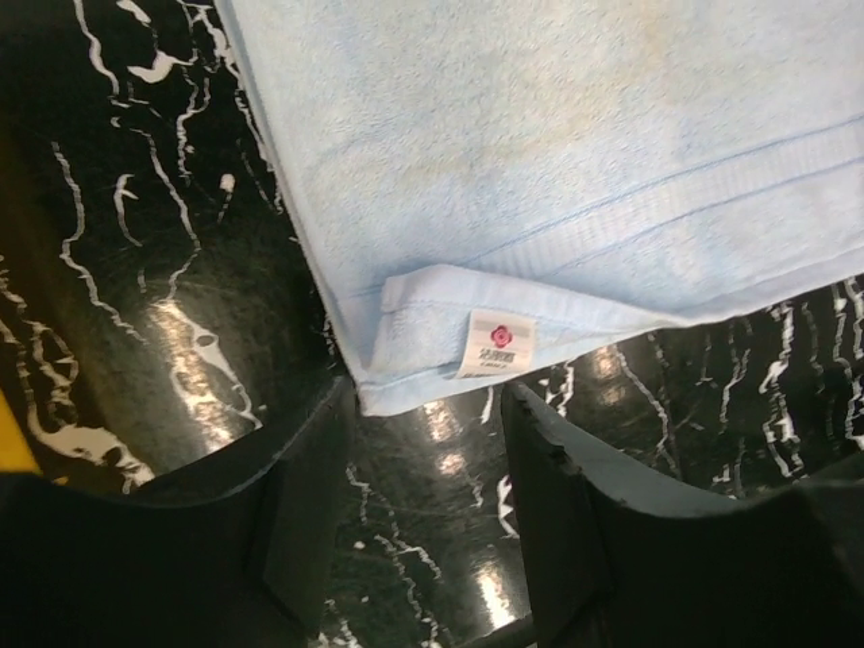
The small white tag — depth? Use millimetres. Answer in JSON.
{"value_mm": 224}
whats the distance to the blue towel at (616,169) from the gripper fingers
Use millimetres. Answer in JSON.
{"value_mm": 162}
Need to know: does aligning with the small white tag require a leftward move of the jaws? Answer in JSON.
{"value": false}
